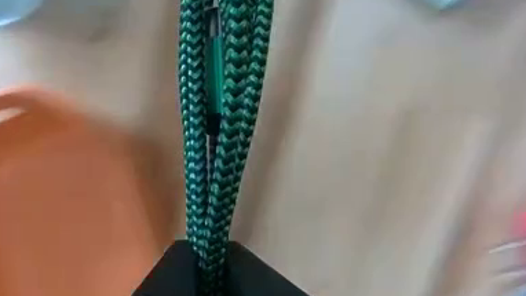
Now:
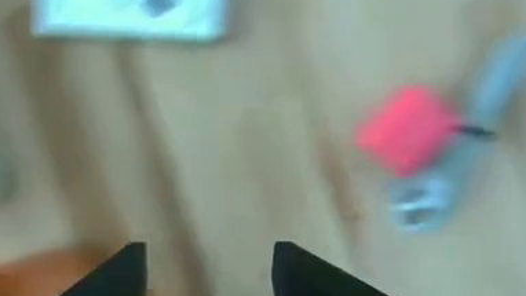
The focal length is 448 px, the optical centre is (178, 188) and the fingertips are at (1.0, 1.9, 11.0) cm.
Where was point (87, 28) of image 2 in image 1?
out of view
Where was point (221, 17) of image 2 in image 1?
out of view
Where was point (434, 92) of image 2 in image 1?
out of view
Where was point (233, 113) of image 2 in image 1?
[405, 98]
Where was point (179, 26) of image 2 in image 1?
out of view
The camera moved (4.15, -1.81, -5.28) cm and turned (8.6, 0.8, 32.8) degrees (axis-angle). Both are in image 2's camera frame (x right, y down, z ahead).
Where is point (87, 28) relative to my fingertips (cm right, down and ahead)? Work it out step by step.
Same point in image 1: out of view, so can't triangulate
Depth ~ 27.9 cm
Right of the camera = (x - centre x) * depth / focal length = (87 - 178) * 27.9 / 448 = -5.7 cm
Down from the camera = (y - centre y) * depth / focal length = (28 - 188) * 27.9 / 448 = -10.0 cm
Offset = (right, down, depth) - fingertips = (-5.7, -10.0, 27.9) - (1.0, 1.9, 11.0) = (-6.7, -11.9, 16.9) cm
Between the fingers? no
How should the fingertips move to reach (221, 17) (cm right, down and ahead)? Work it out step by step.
Same point in image 1: out of view, so can't triangulate
Depth ~ 27.3 cm
Right of the camera = (x - centre x) * depth / focal length = (221 - 178) * 27.3 / 448 = 2.6 cm
Down from the camera = (y - centre y) * depth / focal length = (17 - 188) * 27.3 / 448 = -10.4 cm
Offset = (right, down, depth) - fingertips = (2.6, -10.4, 27.3) - (1.0, 1.9, 11.0) = (1.6, -12.3, 16.3) cm
Between the fingers? no
